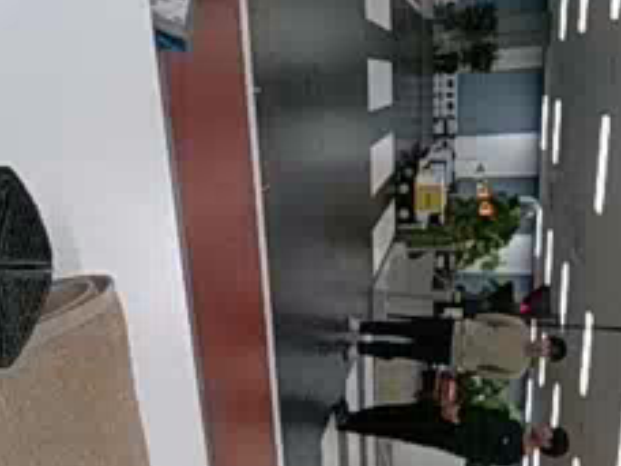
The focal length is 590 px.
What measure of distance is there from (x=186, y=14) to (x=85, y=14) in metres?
1.730

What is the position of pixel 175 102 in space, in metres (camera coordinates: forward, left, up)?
(2.254, 0.523, 0.501)

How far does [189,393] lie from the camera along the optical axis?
1.845 ft

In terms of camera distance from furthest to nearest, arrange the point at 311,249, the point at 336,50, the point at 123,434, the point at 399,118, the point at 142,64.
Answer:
the point at 399,118, the point at 336,50, the point at 311,249, the point at 142,64, the point at 123,434

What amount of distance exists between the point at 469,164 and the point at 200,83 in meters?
12.859

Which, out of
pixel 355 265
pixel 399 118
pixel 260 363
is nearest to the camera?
pixel 260 363

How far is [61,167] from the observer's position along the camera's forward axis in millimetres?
385

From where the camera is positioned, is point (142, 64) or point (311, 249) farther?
point (311, 249)

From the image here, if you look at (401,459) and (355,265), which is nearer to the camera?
(355,265)

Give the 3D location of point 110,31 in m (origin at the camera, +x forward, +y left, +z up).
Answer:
(0.440, 0.152, 0.152)

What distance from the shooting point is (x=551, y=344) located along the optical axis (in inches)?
199.93

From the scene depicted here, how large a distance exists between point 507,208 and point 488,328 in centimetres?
509.9

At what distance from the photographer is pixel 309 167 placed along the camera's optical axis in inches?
166.25

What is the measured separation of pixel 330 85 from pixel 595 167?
518.8 cm

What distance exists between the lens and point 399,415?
4.892 m

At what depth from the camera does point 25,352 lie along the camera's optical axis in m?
0.283

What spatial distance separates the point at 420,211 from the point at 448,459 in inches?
135.57

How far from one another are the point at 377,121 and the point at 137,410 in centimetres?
705.1

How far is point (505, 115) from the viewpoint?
14.250 metres

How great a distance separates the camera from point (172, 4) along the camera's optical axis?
6.426 ft

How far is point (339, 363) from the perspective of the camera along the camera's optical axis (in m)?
5.197

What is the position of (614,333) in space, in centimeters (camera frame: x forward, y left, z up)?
(698.4, -340.5, -115.5)

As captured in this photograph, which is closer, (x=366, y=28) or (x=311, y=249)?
(x=311, y=249)
